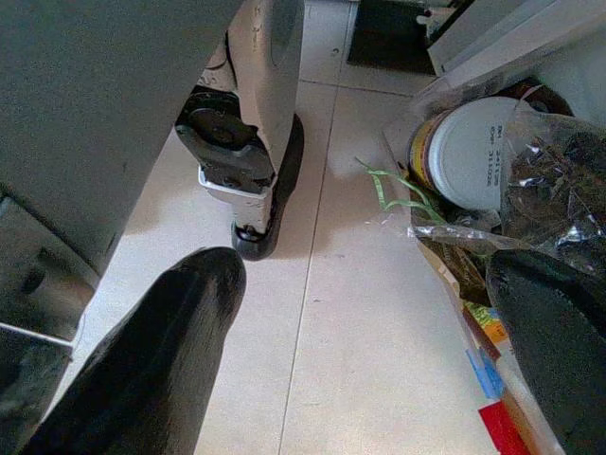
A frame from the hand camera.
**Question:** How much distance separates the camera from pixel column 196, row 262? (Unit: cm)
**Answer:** 8.3 cm

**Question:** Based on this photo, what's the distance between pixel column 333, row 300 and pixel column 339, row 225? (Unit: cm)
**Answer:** 11.6 cm

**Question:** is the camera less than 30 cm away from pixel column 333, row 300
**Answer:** No

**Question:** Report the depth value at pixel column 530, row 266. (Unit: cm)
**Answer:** 8.5 cm

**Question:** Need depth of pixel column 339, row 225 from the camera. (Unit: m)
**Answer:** 0.593 m

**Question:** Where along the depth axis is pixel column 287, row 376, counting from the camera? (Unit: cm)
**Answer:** 59.6 cm

